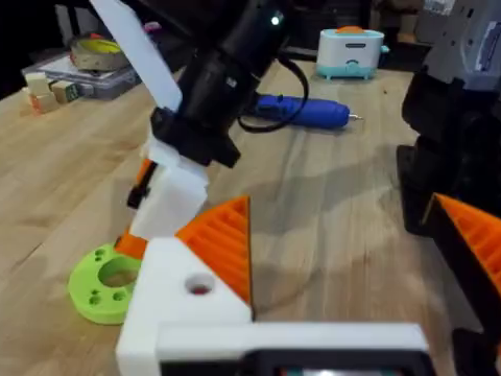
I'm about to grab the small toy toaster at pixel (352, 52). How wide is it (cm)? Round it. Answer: 13
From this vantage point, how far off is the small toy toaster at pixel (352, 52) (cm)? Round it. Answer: 81
